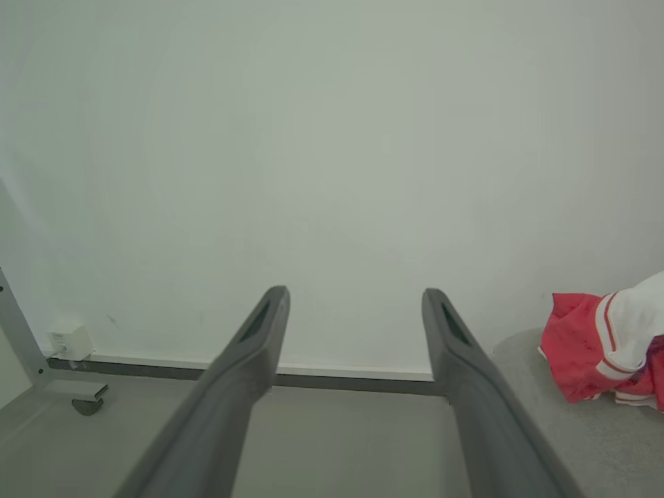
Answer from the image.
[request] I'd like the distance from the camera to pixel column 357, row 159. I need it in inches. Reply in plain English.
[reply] Seen from the camera, pixel column 357, row 159 lies at a depth of 24.6 inches.
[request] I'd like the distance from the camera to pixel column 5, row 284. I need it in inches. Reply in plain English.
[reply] Seen from the camera, pixel column 5, row 284 lies at a depth of 29.9 inches.
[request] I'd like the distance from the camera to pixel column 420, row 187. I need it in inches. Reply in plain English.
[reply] Seen from the camera, pixel column 420, row 187 lies at a depth of 24.2 inches.
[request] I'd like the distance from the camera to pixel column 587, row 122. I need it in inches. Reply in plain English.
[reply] Seen from the camera, pixel column 587, row 122 lies at a depth of 20.3 inches.
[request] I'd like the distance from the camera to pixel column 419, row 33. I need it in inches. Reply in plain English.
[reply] Seen from the camera, pixel column 419, row 33 lies at a depth of 21.2 inches.
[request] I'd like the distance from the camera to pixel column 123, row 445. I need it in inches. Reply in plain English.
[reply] Seen from the camera, pixel column 123, row 445 lies at a depth of 28.6 inches.
